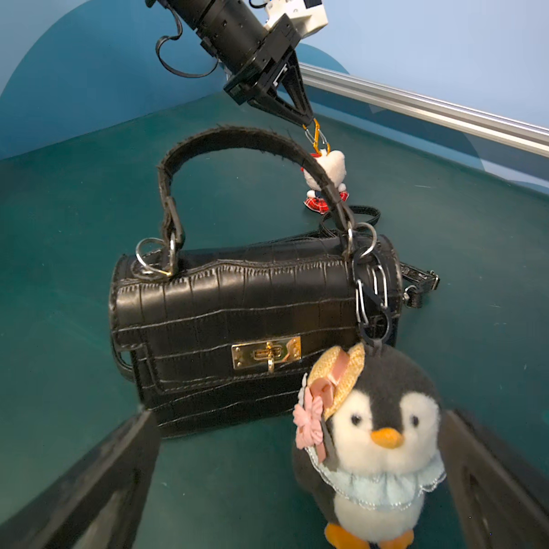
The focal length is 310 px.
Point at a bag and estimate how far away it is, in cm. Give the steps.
Pixel: (226, 321)
Edges: (114, 354), (346, 205)
Span in the image = sqrt((346 - 114)^2 + (354 - 205)^2) = 276 px
True span ≈ 16.3 cm
Depth = focal length * true span / span in the image = 310 * 16.3 / 276 = 18.3 cm
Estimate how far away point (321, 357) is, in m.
0.187
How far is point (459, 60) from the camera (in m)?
0.517
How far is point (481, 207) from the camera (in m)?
0.502
